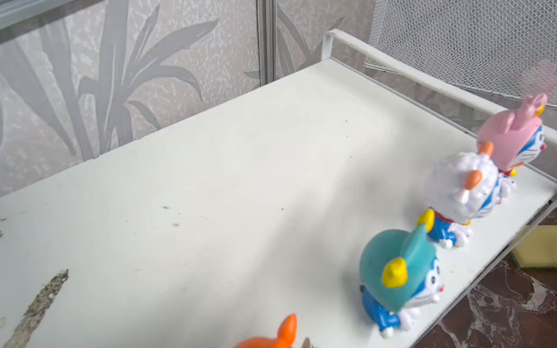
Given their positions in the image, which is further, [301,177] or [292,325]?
[301,177]

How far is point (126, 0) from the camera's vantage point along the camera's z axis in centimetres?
42.6

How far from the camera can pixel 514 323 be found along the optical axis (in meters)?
0.456

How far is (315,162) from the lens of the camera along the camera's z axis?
198 millimetres

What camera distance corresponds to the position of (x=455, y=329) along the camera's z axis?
17.67 inches

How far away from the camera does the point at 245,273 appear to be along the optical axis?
5.67 inches

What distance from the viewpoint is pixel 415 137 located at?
0.704ft

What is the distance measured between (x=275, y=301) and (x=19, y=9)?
1.156 feet

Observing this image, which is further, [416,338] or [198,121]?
[198,121]

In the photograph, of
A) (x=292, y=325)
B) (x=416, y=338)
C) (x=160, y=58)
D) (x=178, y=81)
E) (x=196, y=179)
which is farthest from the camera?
(x=178, y=81)

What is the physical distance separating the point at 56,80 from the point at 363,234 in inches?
16.01

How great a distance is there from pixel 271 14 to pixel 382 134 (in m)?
0.602

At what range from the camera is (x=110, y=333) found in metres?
0.123

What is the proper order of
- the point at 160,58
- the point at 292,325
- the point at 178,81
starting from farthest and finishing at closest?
the point at 178,81
the point at 160,58
the point at 292,325

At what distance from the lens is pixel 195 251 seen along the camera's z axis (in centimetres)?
15.2

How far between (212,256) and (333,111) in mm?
143

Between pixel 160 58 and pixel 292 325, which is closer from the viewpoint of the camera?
pixel 292 325

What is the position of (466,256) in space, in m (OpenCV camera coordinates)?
(0.094, 0.039, 0.153)

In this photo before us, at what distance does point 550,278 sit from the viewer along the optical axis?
1.661 feet

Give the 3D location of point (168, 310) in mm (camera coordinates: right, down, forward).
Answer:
(-50, 59, 131)

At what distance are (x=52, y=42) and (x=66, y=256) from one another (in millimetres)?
319

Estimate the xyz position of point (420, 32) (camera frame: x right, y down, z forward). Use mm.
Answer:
(268, -250, 604)

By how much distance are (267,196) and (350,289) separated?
6.8 cm
